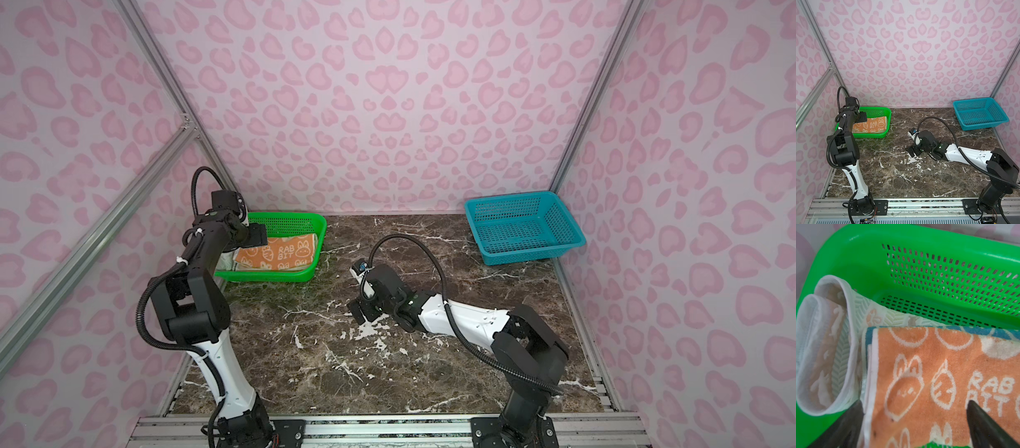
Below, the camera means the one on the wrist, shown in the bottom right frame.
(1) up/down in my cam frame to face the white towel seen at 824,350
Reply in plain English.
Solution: Up, toward the white towel seen at 824,350.
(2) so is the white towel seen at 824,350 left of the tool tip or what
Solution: yes
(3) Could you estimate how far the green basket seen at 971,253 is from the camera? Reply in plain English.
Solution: Its depth is about 5.2 inches.
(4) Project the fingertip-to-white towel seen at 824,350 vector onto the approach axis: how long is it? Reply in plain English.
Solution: 2.3 inches along the approach axis.
